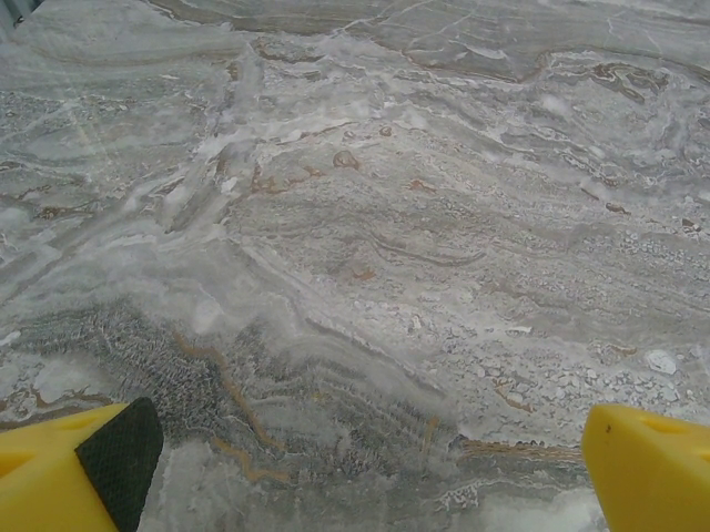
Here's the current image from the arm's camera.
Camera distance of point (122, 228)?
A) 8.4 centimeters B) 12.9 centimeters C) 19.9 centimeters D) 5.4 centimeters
C)
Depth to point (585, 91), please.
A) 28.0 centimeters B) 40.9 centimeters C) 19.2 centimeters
A)
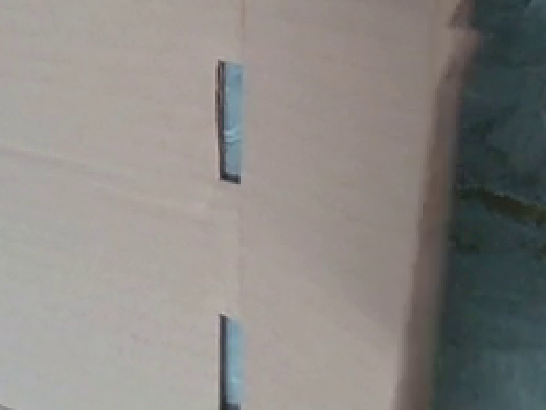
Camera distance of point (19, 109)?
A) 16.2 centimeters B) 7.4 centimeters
A)
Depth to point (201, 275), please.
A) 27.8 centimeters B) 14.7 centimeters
B)
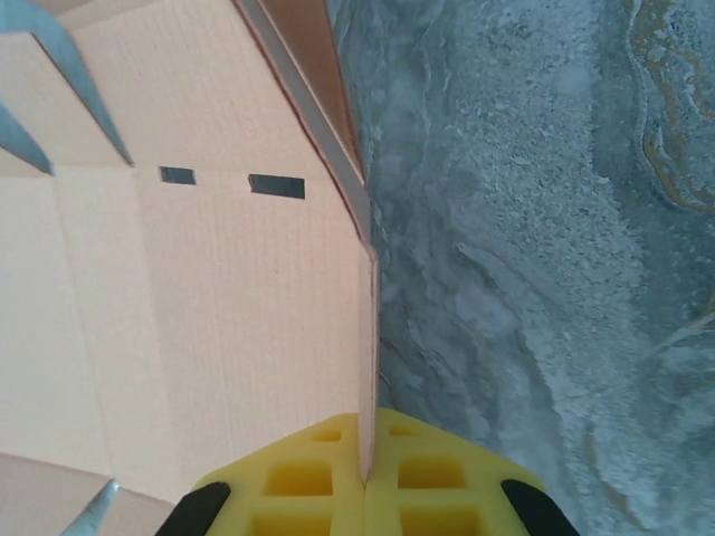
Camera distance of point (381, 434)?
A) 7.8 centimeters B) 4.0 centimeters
A)
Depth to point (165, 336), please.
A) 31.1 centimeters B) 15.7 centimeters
B)
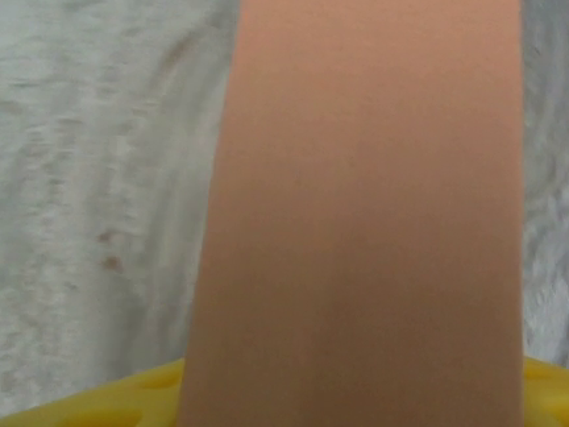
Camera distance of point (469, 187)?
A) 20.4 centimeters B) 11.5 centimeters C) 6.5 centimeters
C)
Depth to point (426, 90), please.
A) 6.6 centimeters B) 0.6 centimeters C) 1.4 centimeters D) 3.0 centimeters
A)
